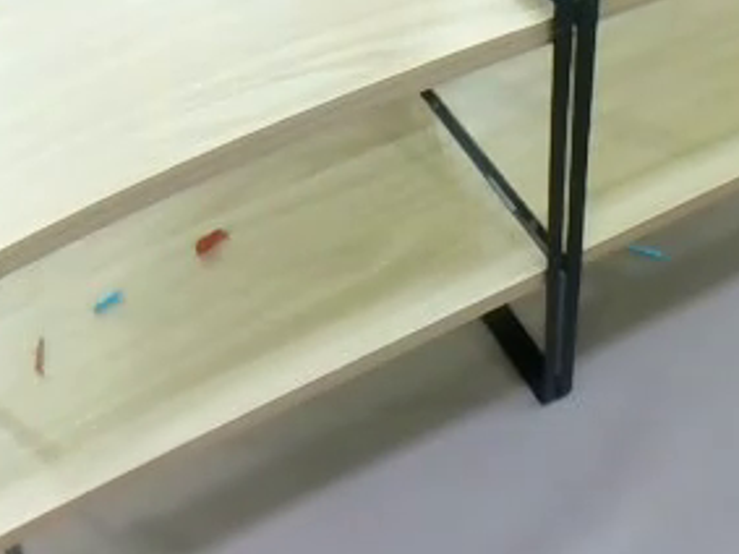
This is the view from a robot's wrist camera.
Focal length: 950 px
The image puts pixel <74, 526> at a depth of 66 centimeters.
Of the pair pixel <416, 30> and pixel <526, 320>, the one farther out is pixel <526, 320>.
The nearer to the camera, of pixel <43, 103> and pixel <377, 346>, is pixel <43, 103>.
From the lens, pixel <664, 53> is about 63 centimeters away.
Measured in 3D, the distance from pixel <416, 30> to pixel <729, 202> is 45 centimeters.
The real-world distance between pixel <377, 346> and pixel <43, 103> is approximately 22 centimeters.
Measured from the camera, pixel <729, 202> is 75 centimeters away.
